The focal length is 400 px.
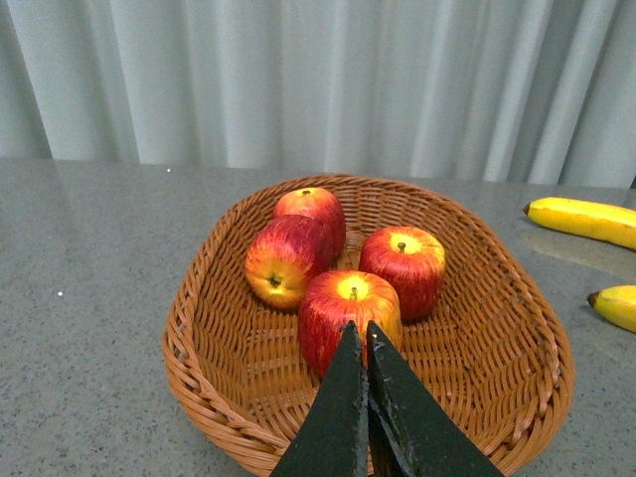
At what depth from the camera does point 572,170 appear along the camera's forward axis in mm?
652

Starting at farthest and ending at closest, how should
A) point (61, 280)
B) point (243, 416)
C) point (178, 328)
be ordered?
point (61, 280)
point (178, 328)
point (243, 416)

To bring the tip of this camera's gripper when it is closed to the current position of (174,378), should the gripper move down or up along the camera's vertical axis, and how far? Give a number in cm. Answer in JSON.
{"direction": "down", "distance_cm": 4.4}

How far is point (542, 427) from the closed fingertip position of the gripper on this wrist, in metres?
0.128

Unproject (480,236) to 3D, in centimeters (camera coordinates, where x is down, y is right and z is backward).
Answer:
(-0.7, 13.8, -33.5)

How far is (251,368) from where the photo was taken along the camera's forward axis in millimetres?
267

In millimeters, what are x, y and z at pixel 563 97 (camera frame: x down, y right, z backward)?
(-216, 362, -578)

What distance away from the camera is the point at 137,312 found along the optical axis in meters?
0.333

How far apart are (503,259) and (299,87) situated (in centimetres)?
44.8

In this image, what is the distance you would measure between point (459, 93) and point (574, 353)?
1.405ft

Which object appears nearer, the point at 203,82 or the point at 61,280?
the point at 61,280

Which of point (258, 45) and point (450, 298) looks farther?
point (258, 45)

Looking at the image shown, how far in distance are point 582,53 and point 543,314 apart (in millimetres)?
487

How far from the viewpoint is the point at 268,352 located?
28.4 cm

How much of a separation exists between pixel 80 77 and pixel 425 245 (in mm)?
614

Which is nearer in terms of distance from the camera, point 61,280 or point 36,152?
point 61,280

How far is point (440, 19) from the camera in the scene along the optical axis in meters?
0.535

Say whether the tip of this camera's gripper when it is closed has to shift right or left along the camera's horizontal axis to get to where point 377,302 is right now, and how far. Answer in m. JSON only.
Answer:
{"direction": "right", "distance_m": 0.026}

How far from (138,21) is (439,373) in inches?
23.54

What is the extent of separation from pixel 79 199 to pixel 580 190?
2.424 ft

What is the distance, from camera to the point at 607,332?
33.1cm

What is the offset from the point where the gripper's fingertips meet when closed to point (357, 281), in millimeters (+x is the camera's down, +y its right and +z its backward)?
(2, 16, -151)

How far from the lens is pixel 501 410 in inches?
8.59

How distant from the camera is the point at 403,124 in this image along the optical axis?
63.1 centimetres

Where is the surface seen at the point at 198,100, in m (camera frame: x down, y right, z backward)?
(-0.235, -0.195, -0.645)

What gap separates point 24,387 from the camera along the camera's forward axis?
264 mm

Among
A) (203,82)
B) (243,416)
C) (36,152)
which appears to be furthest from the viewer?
(36,152)
